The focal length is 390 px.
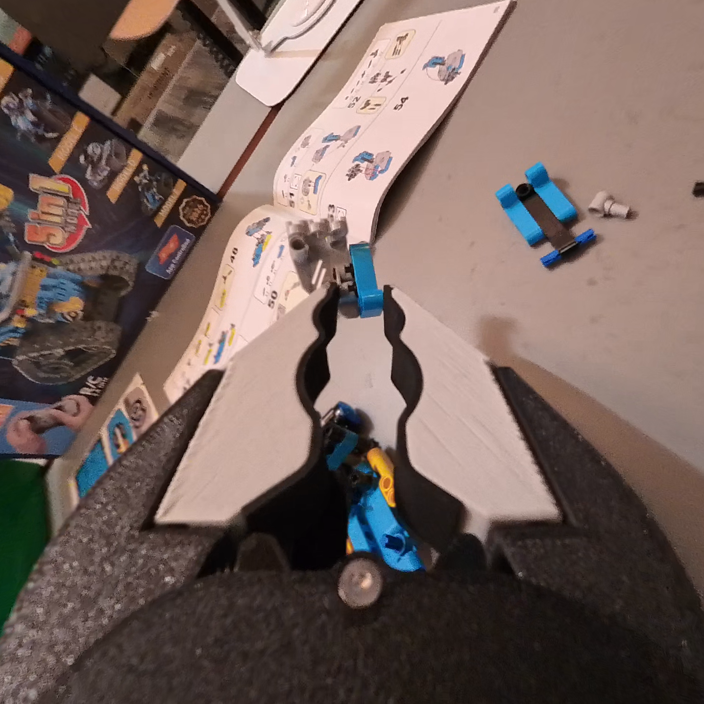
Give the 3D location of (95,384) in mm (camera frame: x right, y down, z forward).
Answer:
(-259, 30, 418)

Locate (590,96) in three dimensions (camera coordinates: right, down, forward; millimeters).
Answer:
(122, -130, 186)

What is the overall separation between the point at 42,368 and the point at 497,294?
0.403 meters

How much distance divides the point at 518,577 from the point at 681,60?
234 mm

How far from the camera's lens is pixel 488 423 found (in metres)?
0.080

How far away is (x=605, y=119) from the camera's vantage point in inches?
7.02

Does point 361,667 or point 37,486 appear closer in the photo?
point 361,667

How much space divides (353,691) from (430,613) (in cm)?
1.2

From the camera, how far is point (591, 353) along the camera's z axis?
156mm

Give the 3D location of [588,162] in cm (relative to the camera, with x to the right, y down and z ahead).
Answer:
(11.3, -9.1, 17.8)

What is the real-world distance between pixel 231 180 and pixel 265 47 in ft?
0.567

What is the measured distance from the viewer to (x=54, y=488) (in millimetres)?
429

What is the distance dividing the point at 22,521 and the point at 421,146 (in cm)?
47.7

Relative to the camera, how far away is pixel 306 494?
0.072 meters

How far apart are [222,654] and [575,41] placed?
290mm

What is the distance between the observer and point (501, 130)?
0.214 metres

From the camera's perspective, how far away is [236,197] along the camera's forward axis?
38.3 centimetres

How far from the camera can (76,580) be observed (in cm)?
5.9

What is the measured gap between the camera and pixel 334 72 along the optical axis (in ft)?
1.127
